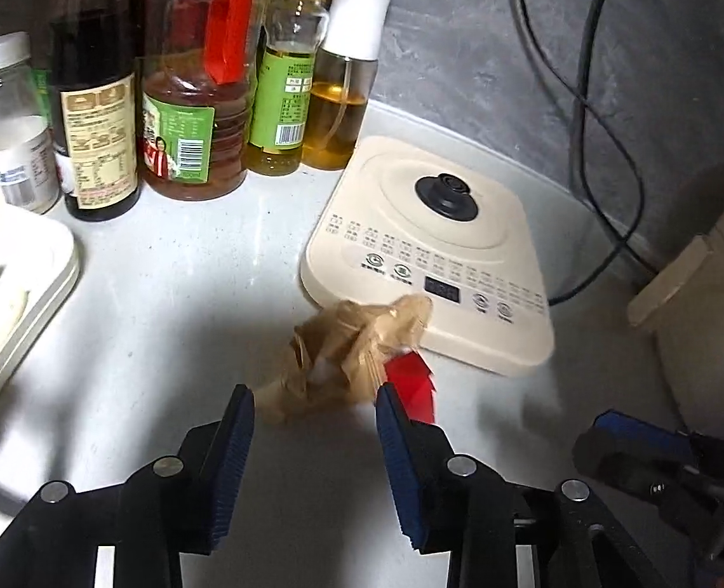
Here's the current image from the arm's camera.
Camera distance of the surface at <77, 378>?
[A] 15.5 cm
[B] 29.4 cm
A
Please tell me the depth of the red folded paper scrap at pixel <414, 385> as seen from the camera.
[A] 35.0 cm
[B] 18.9 cm
B
Which one is closer to the lens, the surface at <446, 184> or the crumpled brown paper wrapper at pixel <345, 355>, in this image?
[A] the surface at <446, 184>
[B] the crumpled brown paper wrapper at pixel <345, 355>
B
If you stretched a string from the surface at <77, 378> straight to the red folded paper scrap at pixel <414, 385>, how long would it be?
[A] 17.1 cm
[B] 33.2 cm
A
What is the direct line distance between the surface at <446, 184> and the crumpled brown paper wrapper at pixel <345, 355>?
[A] 83.8 cm
[B] 39.0 cm
[C] 18.1 cm
[D] 180.3 cm
C
The surface at <23, 538> from the surface at <69, 347>, distance?
[A] 24.1 cm
[B] 6.2 cm
[C] 15.3 cm
[D] 9.7 cm
C
I'd like to know the distance between the surface at <521, 274> and the surface at <99, 289>.
[A] 51.5 cm
[B] 28.5 cm
[C] 15.7 cm
B
